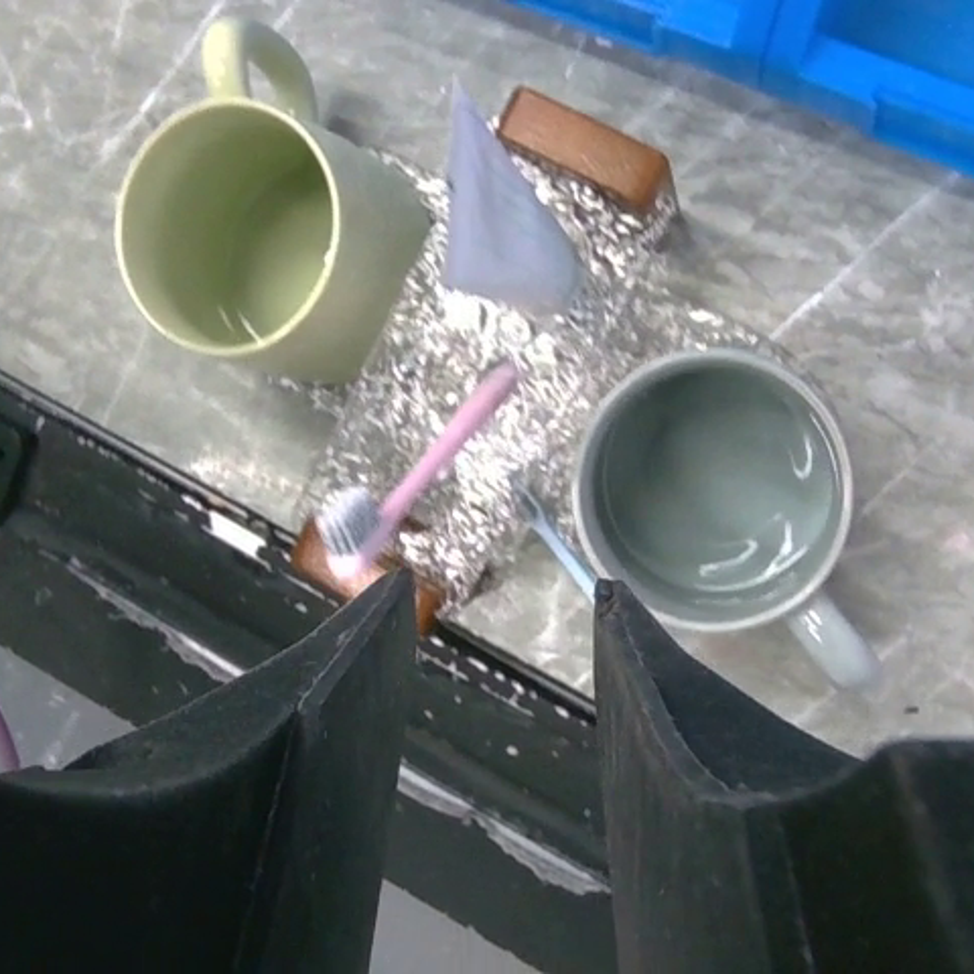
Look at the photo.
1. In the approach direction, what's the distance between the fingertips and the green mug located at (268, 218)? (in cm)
Roughly 26.4 cm ahead of the tips.
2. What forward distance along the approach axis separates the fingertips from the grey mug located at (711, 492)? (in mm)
147 mm.
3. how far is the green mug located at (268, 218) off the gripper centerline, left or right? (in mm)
It's 114 mm to the left.
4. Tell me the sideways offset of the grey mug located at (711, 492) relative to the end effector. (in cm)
Roughly 7.7 cm to the right.
